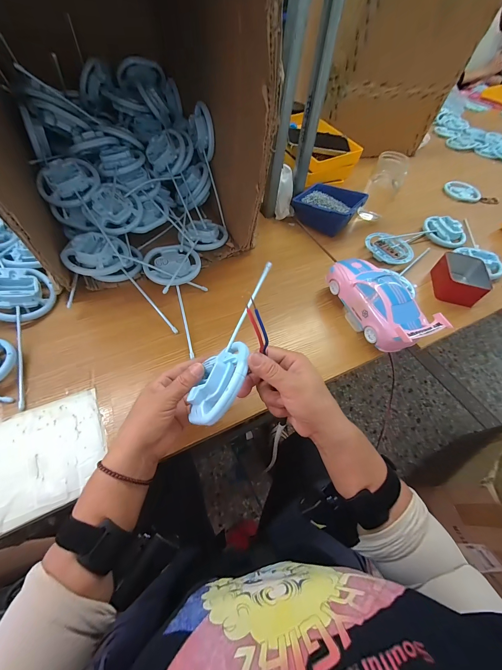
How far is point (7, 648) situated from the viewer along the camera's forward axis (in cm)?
20.7

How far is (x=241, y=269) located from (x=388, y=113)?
2.199 feet

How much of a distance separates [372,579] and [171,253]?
535 mm

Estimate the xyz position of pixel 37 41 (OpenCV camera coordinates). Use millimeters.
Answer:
(-404, -555, 499)

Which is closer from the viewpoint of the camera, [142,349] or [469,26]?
[142,349]

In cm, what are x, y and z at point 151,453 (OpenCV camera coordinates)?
(-10.6, 12.6, 28.1)

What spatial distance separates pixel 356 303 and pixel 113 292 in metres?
0.43

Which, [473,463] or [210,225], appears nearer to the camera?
[210,225]

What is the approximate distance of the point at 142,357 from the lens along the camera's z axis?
422 mm

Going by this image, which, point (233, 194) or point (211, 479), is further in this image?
point (211, 479)

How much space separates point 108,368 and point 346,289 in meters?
0.41

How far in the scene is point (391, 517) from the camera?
0.27 meters

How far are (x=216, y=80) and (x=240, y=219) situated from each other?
0.746 ft

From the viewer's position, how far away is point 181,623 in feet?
0.60

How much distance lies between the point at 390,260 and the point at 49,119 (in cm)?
72.2

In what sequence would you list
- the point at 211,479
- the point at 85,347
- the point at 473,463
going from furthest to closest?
the point at 211,479
the point at 473,463
the point at 85,347

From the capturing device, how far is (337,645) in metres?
0.17

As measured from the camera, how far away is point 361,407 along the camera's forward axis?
1.17 metres

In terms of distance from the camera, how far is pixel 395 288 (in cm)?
40.5

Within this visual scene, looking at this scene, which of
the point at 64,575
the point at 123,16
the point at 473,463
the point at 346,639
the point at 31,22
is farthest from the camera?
the point at 473,463

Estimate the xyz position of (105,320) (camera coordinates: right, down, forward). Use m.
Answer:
(-0.250, -0.025, 0.455)

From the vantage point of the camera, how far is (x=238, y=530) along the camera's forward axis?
0.92 metres

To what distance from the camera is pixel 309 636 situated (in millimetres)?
173
